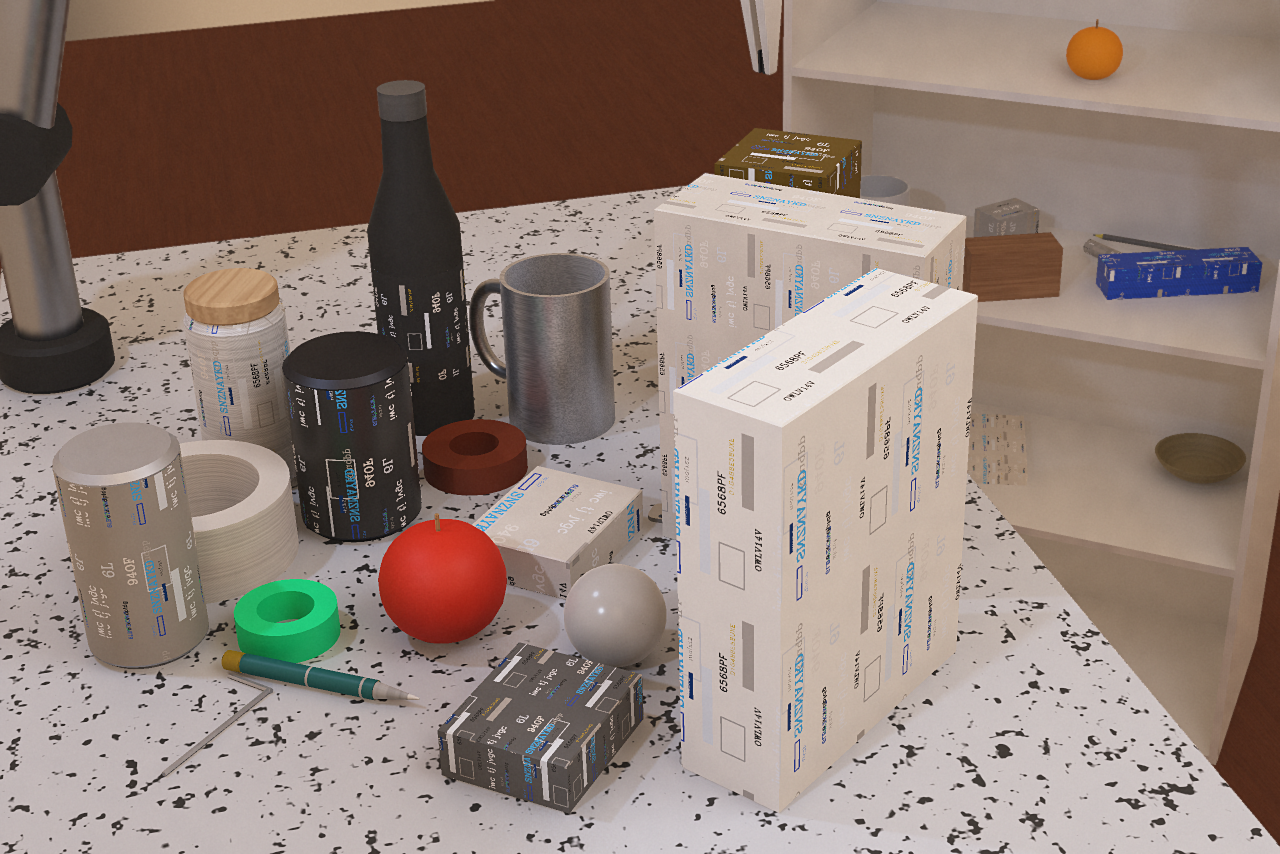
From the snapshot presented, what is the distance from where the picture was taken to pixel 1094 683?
3.244 ft

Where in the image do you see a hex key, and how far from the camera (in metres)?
(226, 723), 0.975 metres

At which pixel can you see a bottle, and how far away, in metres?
(419, 263), 1.194 metres

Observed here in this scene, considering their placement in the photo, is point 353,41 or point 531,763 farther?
point 353,41

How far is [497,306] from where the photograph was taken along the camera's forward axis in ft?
4.705

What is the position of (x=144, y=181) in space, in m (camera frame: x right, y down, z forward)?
(-1.134, -0.562, 4.295)

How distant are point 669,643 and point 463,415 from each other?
0.293 m

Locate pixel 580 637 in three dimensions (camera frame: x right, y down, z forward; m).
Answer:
(-0.031, 0.111, 0.990)

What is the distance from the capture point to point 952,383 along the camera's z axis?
922 mm

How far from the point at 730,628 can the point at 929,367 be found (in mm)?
157

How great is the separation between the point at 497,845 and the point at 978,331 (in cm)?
178.0

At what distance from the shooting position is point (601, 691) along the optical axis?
0.945 m

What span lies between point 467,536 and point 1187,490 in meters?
1.574

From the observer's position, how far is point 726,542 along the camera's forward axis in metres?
0.853

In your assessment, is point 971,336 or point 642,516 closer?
point 971,336

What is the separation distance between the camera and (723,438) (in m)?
0.828

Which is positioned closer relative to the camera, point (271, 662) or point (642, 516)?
point (271, 662)

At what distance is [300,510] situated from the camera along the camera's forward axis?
1171mm

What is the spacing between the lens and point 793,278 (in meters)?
1.006
